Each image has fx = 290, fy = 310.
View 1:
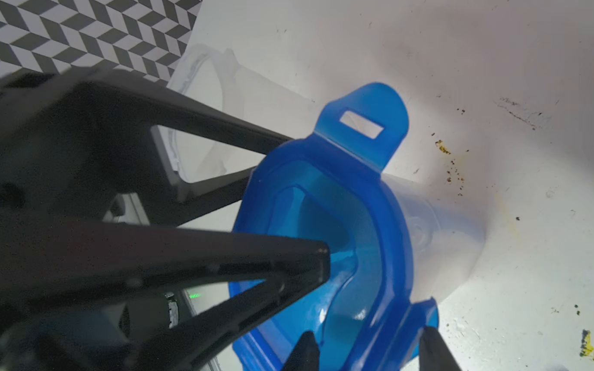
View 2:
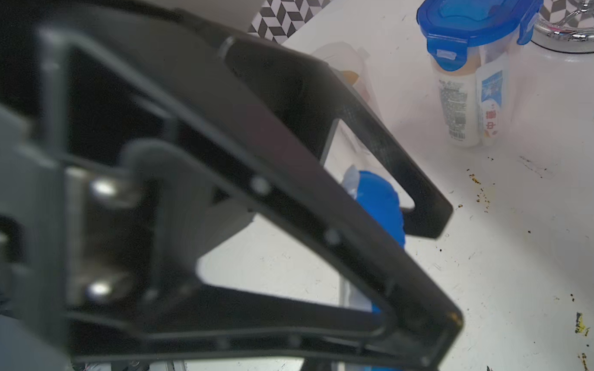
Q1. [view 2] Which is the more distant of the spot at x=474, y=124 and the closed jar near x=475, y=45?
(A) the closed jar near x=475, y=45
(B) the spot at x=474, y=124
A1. (B) the spot at x=474, y=124

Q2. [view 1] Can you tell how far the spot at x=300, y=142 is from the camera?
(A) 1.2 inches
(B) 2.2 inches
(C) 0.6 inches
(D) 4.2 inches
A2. (D) 4.2 inches

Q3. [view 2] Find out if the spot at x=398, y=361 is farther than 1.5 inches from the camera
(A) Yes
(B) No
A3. (A) Yes

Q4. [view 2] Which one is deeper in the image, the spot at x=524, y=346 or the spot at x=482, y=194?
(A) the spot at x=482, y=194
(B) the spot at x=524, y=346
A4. (A) the spot at x=482, y=194

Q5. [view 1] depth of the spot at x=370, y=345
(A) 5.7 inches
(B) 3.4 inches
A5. (B) 3.4 inches

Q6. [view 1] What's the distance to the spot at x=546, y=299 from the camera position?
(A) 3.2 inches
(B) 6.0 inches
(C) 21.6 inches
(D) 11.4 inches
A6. (B) 6.0 inches

